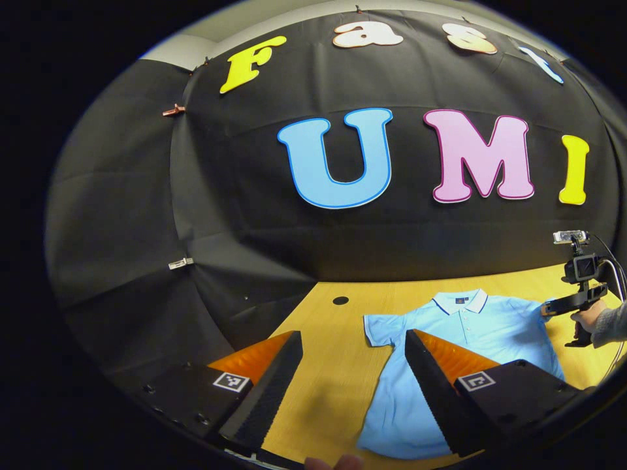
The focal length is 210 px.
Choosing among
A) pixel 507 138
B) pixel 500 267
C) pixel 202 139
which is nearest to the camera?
pixel 507 138

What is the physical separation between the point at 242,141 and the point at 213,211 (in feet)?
0.965

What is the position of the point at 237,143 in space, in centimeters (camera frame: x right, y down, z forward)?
(-27.4, -35.0, 62.1)

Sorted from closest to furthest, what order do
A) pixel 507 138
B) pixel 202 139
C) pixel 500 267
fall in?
pixel 507 138 → pixel 500 267 → pixel 202 139

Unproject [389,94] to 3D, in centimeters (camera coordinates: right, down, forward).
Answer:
(18.7, -45.2, 43.3)

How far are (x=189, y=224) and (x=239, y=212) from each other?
0.193m

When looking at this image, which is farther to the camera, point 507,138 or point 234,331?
point 234,331

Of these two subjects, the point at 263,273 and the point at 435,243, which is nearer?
the point at 435,243

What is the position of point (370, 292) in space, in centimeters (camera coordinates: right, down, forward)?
(18.9, 22.5, 66.5)

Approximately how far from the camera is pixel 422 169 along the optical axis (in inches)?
19.04

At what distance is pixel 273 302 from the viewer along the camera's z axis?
80.3cm

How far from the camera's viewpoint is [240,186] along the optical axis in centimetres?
67.6

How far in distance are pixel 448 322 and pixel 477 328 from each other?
0.086 m

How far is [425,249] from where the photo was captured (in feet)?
1.890

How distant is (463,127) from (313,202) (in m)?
0.508

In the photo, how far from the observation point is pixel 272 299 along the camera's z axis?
0.801m

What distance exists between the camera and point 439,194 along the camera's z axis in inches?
19.17

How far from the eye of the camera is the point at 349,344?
0.442m

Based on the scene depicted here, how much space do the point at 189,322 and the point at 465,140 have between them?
1.076 m

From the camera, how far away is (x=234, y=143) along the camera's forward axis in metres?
0.625

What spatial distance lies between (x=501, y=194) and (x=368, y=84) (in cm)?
53.4

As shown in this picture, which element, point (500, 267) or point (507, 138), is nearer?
point (507, 138)

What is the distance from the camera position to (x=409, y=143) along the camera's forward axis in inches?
18.47
